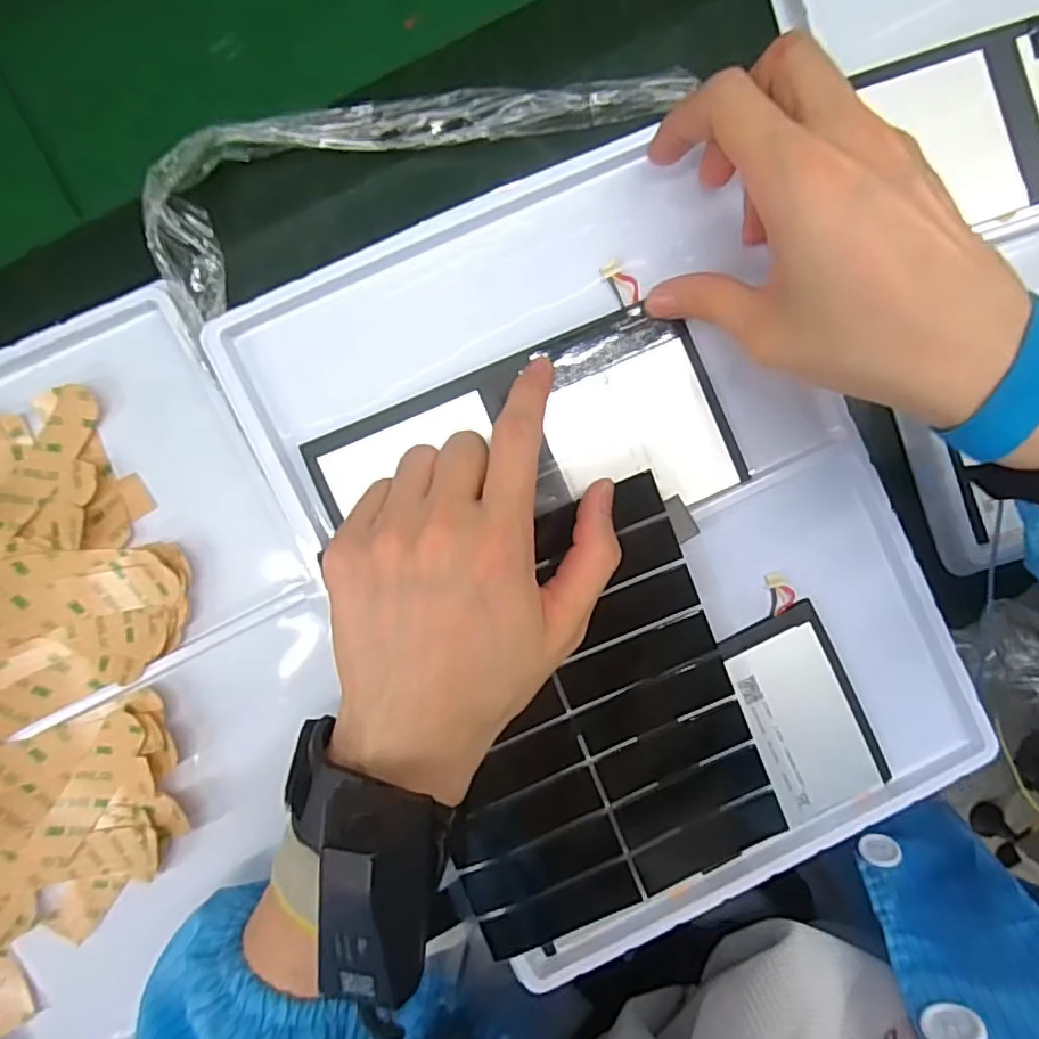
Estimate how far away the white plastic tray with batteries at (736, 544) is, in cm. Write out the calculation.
Endpoints: (440, 215), (770, 874)
Actual size: about 33.3 cm
Apparent size = sqrt((770 - 440)^2 + (874 - 215)^2) = 737 px
Focal length: about 660 px
Depth = focal length * actual size / apparent size = 660 * 33.3 / 737 = 29.8 cm
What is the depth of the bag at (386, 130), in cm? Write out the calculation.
Endpoints: (180, 311), (693, 77)
Actual size: about 26.1 cm
Apparent size = sqrt((693 - 180)^2 + (311 - 77)^2) = 564 px
Depth = focal length * actual size / apparent size = 660 * 26.1 / 564 = 30.5 cm
